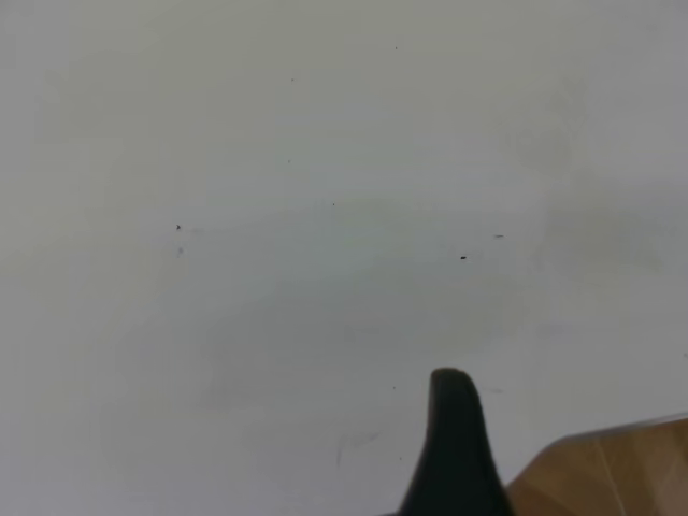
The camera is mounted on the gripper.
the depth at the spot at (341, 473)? Roughly 0.411m
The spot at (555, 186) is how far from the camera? Roughly 0.490m
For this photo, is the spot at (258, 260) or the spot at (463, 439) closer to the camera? The spot at (463, 439)
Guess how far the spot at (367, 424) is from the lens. Roughly 0.423m
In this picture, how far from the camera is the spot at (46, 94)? Roughly 0.565m
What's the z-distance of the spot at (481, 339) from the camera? Roughly 0.443m
